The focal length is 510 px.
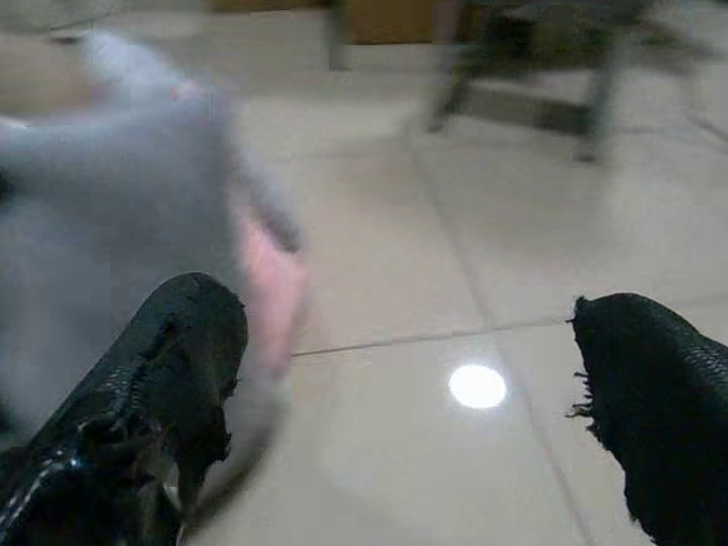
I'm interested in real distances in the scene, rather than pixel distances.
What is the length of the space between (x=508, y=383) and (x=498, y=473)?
13.8 cm

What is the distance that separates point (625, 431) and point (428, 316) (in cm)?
73.2

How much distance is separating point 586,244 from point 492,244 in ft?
0.557

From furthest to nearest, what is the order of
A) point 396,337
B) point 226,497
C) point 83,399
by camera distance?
point 396,337, point 226,497, point 83,399

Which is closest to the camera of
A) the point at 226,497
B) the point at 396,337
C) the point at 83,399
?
the point at 83,399

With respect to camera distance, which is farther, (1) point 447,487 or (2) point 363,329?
(2) point 363,329

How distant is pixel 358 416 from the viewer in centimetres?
68.5

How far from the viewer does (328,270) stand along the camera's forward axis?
87.7 cm

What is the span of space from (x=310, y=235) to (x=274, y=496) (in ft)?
1.547

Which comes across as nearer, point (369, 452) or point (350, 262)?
point (369, 452)

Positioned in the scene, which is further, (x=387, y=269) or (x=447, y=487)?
(x=387, y=269)

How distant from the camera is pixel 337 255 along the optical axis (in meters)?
0.904

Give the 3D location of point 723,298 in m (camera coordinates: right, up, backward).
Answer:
(0.585, -0.041, -0.823)

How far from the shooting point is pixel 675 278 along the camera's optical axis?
854mm

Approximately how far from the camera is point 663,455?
74 mm

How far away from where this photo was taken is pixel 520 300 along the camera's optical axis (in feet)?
2.724

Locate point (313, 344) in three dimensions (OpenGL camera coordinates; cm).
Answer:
(-7.7, -10.8, -77.2)

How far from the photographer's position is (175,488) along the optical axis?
6.8 centimetres

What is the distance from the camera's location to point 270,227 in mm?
850

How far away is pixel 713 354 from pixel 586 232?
945 millimetres

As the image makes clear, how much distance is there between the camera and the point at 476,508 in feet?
1.965

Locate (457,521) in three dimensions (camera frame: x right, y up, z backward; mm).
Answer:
(107, -284, -589)
